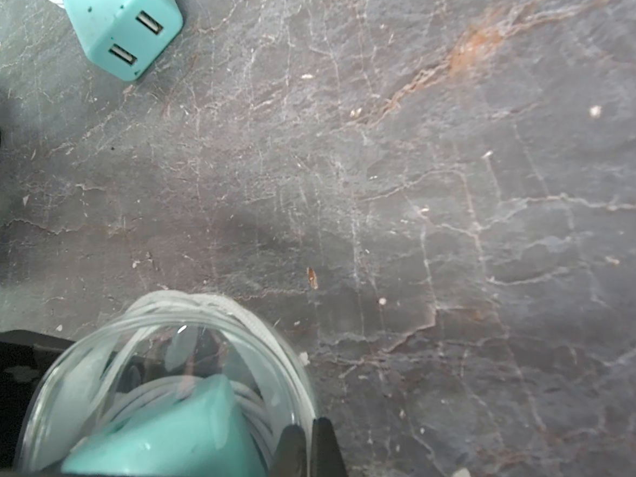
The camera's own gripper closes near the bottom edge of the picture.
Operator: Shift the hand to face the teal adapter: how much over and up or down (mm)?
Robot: 75 to the left, 105 up
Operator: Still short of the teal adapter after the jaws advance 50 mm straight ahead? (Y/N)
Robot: Y.
